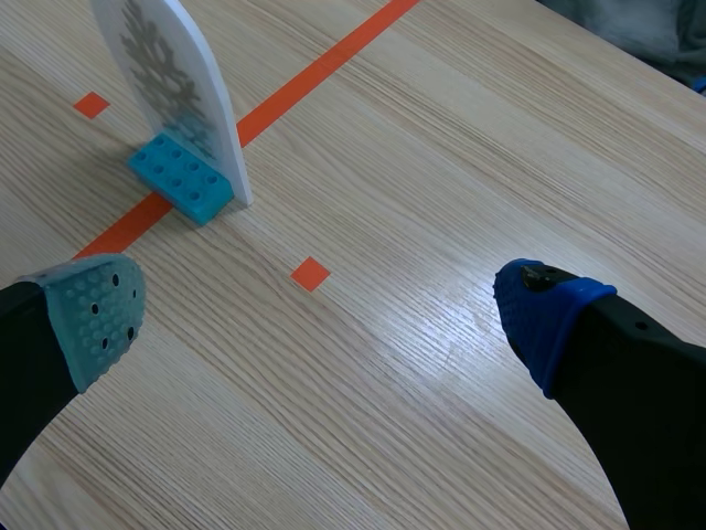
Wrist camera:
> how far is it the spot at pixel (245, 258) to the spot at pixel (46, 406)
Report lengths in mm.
approx. 218 mm
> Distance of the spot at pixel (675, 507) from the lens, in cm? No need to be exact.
approx. 6 cm
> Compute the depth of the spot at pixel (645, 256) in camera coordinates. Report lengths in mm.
approx. 341 mm
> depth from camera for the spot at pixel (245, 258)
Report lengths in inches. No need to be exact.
approx. 12 in
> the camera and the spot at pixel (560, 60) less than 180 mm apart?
no
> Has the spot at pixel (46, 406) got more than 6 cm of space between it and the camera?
yes
